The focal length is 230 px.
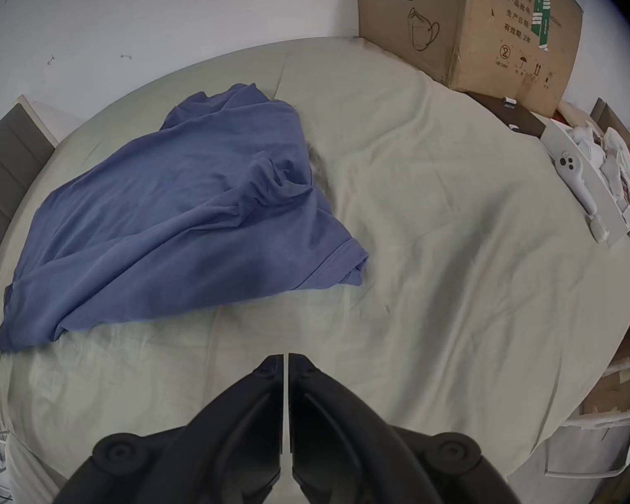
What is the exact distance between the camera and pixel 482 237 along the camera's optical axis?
20.3 cm

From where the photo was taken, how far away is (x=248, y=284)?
0.571 ft

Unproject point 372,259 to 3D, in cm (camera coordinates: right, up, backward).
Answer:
(4.9, -0.6, -19.6)

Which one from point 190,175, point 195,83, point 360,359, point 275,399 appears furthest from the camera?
point 195,83

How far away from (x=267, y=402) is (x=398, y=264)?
15.8 cm

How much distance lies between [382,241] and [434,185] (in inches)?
4.14

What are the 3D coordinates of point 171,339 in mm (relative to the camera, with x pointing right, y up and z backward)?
(-122, -75, -166)

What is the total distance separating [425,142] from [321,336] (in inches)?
11.03

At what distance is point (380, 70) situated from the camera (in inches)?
16.75

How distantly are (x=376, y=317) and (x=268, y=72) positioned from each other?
564 millimetres

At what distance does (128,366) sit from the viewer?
15.0 centimetres

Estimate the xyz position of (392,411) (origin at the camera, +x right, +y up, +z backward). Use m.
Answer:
(0.059, -0.111, -0.137)

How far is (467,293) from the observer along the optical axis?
17.6 cm

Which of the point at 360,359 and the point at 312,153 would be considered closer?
the point at 360,359

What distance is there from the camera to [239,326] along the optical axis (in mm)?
172

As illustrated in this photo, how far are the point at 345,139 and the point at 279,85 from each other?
0.798ft

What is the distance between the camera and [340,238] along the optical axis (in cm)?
19.1

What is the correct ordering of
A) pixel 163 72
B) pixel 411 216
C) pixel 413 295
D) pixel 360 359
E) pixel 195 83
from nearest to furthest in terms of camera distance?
pixel 360 359 < pixel 413 295 < pixel 411 216 < pixel 195 83 < pixel 163 72

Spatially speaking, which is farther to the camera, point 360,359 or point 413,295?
point 413,295

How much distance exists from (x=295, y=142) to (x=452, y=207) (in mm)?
191

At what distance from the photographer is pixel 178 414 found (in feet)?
0.439

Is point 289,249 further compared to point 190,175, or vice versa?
point 190,175

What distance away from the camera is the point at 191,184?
24.5cm
